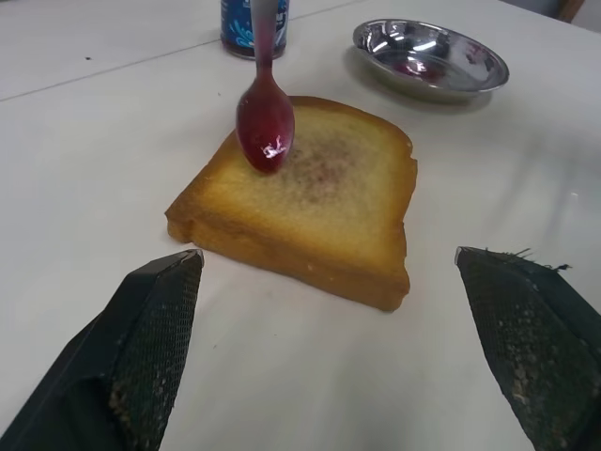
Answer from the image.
Prompt: What's the z-distance of the spoon from the camera? No need to be exact.
Response: 0.17 m

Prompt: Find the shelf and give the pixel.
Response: This image doesn't seem to have a shelf in it.

Prompt: depth from camera for point (157, 159)
No need to be exact.
Response: 0.22 m

Prompt: Give a pixel on a steel dish, and its distance along the optical axis in m.
Response: (431, 61), 0.36 m

